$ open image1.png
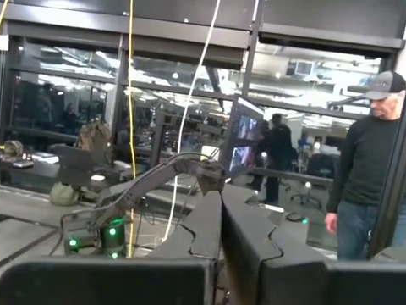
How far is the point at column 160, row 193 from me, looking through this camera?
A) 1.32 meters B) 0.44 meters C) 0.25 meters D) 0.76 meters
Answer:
A
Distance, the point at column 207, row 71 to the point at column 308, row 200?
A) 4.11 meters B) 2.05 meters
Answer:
B
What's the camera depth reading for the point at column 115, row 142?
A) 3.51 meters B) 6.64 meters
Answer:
A
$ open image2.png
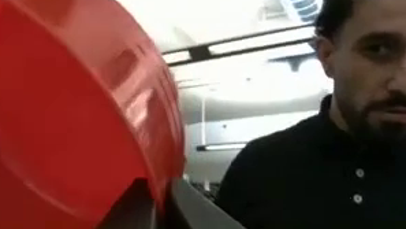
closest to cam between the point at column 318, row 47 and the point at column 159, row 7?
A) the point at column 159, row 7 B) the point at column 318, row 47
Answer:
B
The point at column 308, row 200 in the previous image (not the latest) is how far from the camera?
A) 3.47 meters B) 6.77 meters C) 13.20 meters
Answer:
A
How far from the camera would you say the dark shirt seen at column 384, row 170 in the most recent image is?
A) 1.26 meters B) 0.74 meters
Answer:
B
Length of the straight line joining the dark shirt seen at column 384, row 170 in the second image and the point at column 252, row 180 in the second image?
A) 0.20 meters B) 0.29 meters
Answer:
A
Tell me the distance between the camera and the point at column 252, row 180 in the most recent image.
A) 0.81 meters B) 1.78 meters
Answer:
A
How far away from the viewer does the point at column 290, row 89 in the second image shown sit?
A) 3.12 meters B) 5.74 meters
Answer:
B
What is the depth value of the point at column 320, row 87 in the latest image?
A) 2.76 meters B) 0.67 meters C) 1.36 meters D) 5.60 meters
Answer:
D
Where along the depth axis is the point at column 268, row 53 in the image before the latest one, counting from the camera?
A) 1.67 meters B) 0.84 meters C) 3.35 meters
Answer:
C
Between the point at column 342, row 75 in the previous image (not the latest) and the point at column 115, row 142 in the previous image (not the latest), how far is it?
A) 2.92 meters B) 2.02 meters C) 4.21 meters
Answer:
A
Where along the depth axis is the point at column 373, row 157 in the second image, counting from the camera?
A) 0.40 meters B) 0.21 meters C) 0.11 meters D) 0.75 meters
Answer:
D
